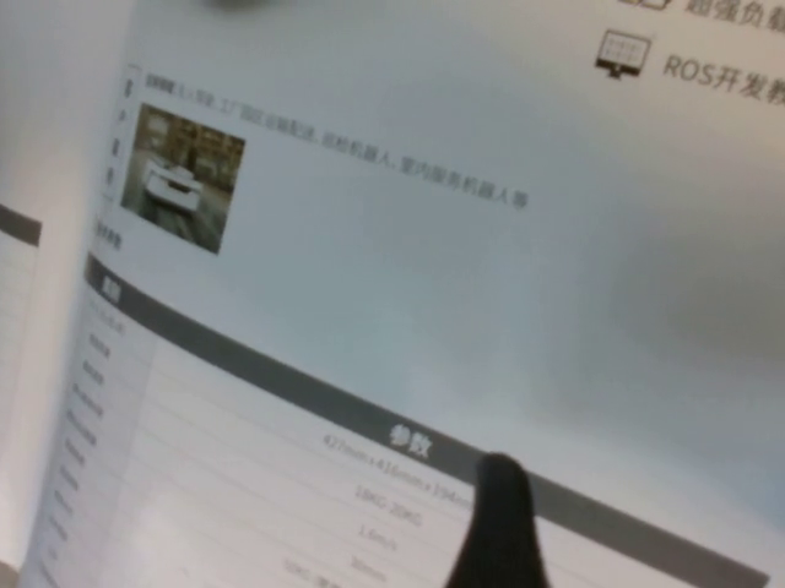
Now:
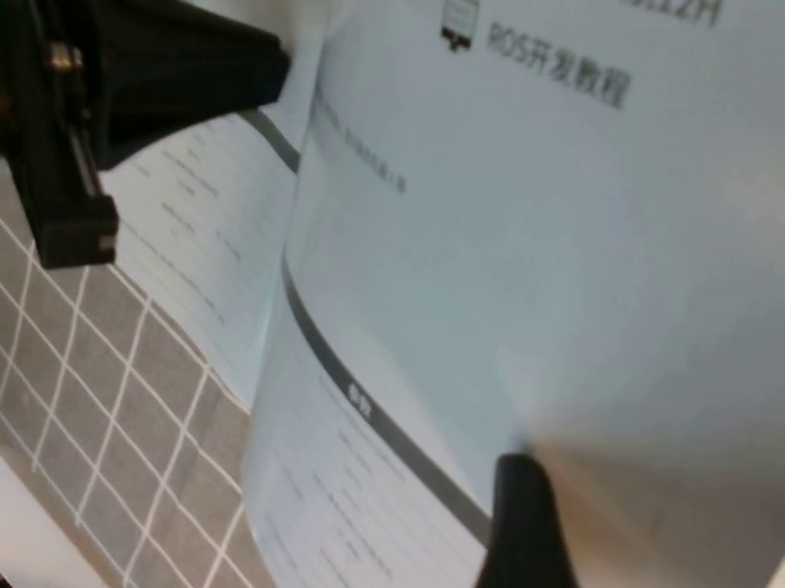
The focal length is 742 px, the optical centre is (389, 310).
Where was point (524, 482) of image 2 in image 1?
on the gripper
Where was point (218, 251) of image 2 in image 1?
out of view
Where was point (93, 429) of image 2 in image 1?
out of view
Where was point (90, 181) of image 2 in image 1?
out of view
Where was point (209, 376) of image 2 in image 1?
out of view
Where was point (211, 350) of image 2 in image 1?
out of view
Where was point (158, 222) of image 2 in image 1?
out of view
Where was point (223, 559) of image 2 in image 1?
out of view
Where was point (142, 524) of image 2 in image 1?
out of view
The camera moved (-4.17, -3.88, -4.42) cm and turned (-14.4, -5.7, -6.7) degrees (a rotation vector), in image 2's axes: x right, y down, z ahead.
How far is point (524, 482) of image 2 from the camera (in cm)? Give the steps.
Same point in image 1: it moves with the camera, so can't triangulate
Depth ≈ 10.5 cm
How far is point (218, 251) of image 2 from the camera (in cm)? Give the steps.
Same point in image 1: out of view, so can't triangulate
Depth ≈ 31.4 cm
